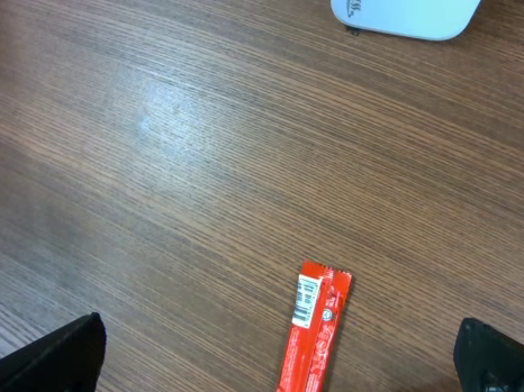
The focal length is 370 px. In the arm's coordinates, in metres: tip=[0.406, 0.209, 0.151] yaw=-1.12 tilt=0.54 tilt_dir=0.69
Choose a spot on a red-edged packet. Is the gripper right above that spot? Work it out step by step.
Red-edged packet: pixel (324, 282)
Spot straight below the gripper: (313, 274)
Gap right in the image ≈ 0.008 m
Gap up in the image ≈ -0.005 m
Image right, in the arm's axes = (cos(yaw), sin(yaw)) = (cos(-1.12), sin(-1.12)) = (0.436, -0.900)
Image up, in the arm's axes = (-sin(yaw), cos(yaw)) = (0.900, 0.436)
Move = gap right × image right + gap up × image up = 0.008 × (0.436, -0.900) + (-0.005) × (0.900, 0.436) = (-0.001, -0.009) m
New position = tip + move = (0.406, 0.209) + (-0.001, -0.009) = (0.405, 0.200) m
Distance to move = √((-0.001)² + (-0.009)²) = 0.009 m
Lined up (within 0.02 m)? 0.009 < 0.02, so yes
